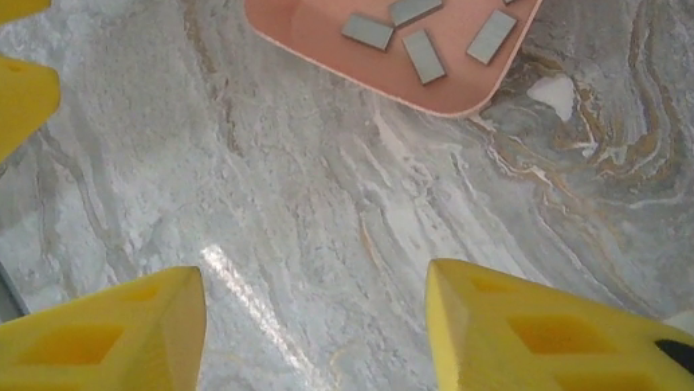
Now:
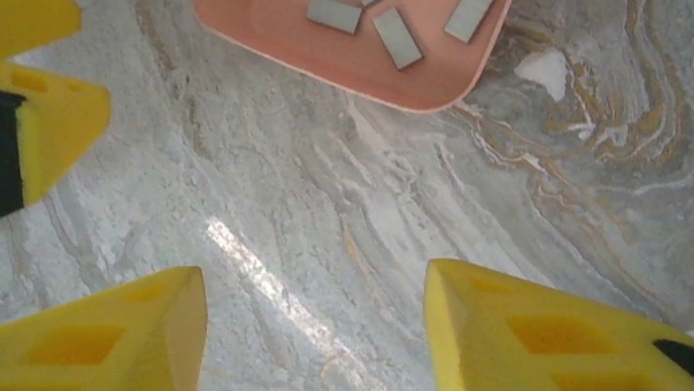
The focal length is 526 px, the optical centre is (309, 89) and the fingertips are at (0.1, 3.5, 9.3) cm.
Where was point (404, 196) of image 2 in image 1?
[420, 199]
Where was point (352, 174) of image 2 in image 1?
[373, 176]
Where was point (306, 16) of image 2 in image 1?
[342, 32]
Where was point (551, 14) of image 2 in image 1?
[562, 44]
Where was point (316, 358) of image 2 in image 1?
[326, 346]
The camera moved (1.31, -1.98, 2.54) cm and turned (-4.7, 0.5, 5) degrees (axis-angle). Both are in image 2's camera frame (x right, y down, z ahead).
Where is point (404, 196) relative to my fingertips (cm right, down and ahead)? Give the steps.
In image 1: (420, 199)
Lens distortion: small
With the camera's turn undone = (420, 199) rotated by (4.7, -0.5, -5) degrees = (421, 145)
Parallax in y = 145 - 196 = -51 px
Pixels from centre = 145 - 89 = 56 px
Depth = (focal length × move down - pixels from centre × move ahead) / parallax = (526 × (-1.98) - 56 × 2.54) / (-51) = (-1041.48 - 142.24) / (-51) = -1183.72 / (-51) = 23.2 cm
Right of the camera = (x - centre x) × depth / focal length = (404 - 309) × 23.2 / 526 = 4.2 cm
Down from the camera = (y - centre y) × depth / focal length = (196 - 89) × 23.2 / 526 = 4.7 cm
From the fingertips = (right, down, depth) - fingertips = (4.2, 4.7, 23.2) - (0.1, 3.5, 9.3) = (4.1, 1.2, 13.9) cm
Between the fingers? no
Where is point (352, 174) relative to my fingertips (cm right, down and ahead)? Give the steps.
In image 1: (373, 176)
Lens distortion: small
With the camera's turn undone = (373, 176) rotated by (4.7, -0.5, -5) degrees = (373, 127)
Parallax in y = 127 - 174 = -47 px
Pixels from centre = 127 - 89 = 38 px
Depth = (focal length × move down - pixels from centre × move ahead) / parallax = (526 × (-1.98) - 38 × 2.54) / (-47) = (-1041.48 - 96.52) / (-47) = -1138 / (-47) = 24.2 cm
Right of the camera = (x - centre x) × depth / focal length = (352 - 309) × 24.2 / 526 = 2.0 cm
Down from the camera = (y - centre y) × depth / focal length = (174 - 89) × 24.2 / 526 = 3.9 cm
From the fingertips = (right, down, depth) - fingertips = (2.0, 3.9, 24.2) - (0.1, 3.5, 9.3) = (1.9, 0.4, 14.9) cm
Between the fingers? no
